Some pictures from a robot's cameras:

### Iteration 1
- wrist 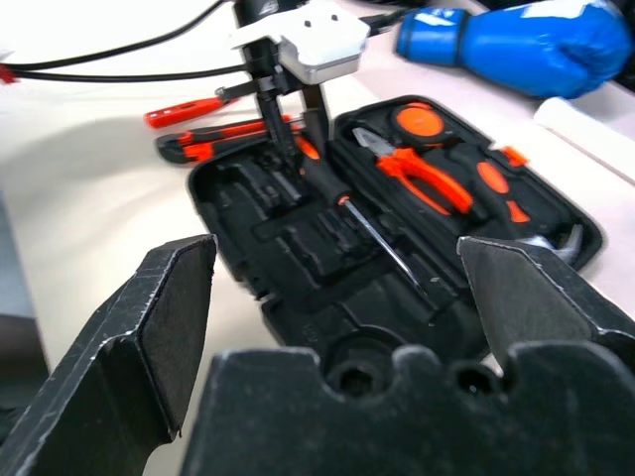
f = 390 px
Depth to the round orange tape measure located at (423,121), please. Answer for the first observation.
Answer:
around 15.5 inches

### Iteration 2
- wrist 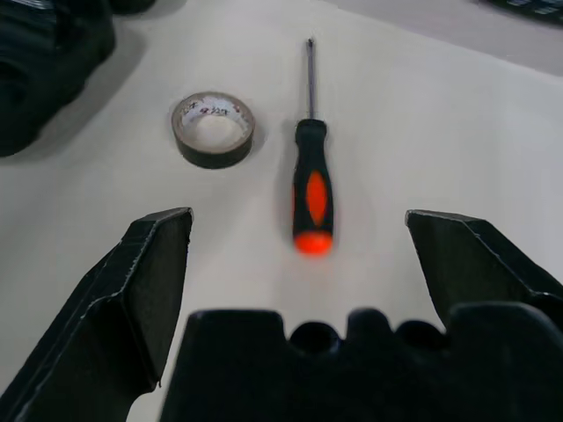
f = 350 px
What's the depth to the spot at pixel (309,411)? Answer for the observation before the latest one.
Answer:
around 1.7 inches

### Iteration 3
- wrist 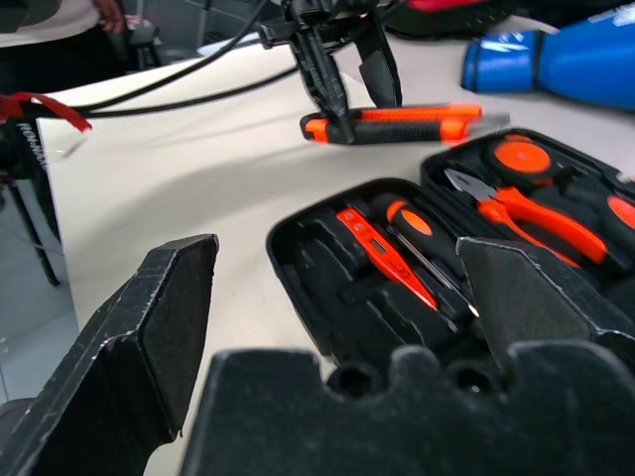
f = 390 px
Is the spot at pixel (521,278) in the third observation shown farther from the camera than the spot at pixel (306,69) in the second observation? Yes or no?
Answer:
no

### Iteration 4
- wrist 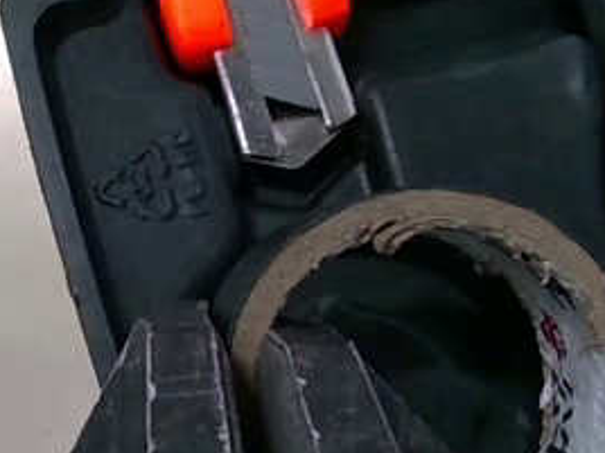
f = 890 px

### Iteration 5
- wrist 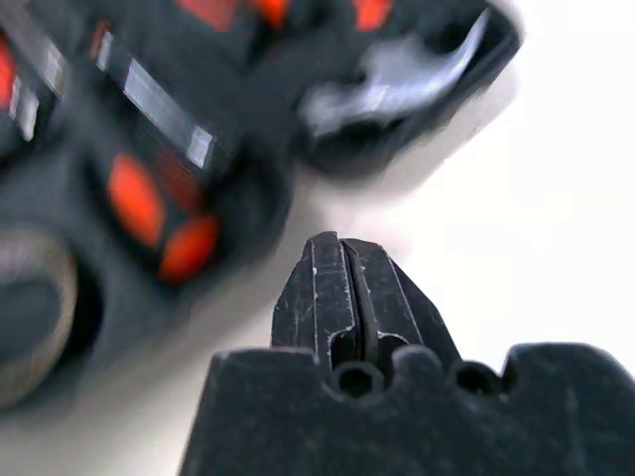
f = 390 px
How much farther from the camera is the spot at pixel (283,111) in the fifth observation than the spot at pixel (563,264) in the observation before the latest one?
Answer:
2.0 inches

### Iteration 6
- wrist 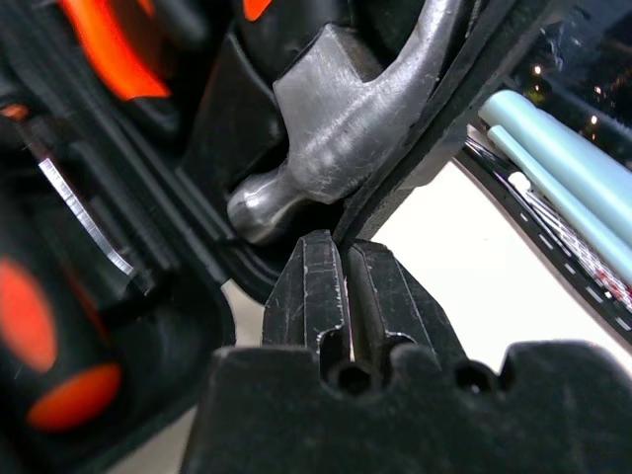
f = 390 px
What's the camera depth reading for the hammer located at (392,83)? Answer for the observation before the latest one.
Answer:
around 6.4 inches
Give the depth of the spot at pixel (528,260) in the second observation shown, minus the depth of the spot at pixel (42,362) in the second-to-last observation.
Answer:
-2.6 inches
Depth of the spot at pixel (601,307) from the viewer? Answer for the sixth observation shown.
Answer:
around 12.6 inches
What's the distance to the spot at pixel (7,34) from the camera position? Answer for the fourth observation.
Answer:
around 5.1 inches
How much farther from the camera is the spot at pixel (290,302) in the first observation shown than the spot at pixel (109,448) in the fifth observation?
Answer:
5.5 inches
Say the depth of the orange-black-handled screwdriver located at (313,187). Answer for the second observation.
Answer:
around 8.4 inches
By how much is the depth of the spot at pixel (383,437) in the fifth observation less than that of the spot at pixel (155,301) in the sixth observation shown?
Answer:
3.6 inches
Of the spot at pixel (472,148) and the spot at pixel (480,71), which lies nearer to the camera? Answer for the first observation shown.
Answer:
the spot at pixel (472,148)
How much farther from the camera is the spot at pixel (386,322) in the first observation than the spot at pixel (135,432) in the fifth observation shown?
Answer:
5.2 inches
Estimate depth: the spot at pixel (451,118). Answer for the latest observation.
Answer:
around 3.3 inches
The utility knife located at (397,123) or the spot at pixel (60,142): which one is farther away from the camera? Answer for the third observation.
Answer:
the spot at pixel (60,142)
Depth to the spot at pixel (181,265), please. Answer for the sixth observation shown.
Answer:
around 5.8 inches
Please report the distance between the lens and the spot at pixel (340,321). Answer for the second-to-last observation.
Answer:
around 2.6 inches
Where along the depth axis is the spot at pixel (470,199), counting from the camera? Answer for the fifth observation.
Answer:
around 6.7 inches
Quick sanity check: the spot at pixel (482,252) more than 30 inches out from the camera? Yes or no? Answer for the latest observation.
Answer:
no
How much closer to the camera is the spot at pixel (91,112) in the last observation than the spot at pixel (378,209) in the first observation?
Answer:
6.1 inches
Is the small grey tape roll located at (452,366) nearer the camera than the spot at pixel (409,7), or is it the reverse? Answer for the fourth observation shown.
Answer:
the small grey tape roll located at (452,366)
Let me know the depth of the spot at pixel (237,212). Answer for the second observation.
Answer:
around 8.7 inches
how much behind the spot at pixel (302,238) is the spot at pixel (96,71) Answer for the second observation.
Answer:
around 2.1 inches
